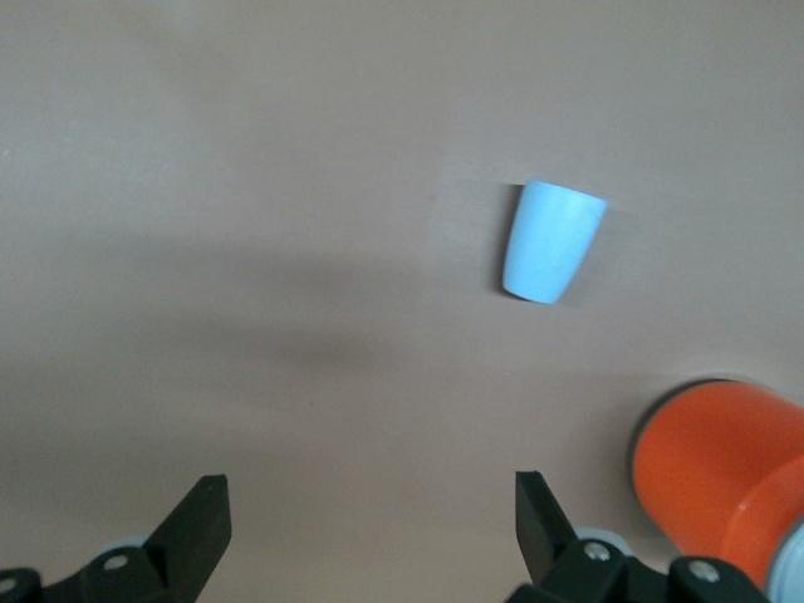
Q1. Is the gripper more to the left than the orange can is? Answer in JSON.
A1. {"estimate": true}

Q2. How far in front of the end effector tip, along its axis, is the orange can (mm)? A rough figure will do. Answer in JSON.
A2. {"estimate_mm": 231}

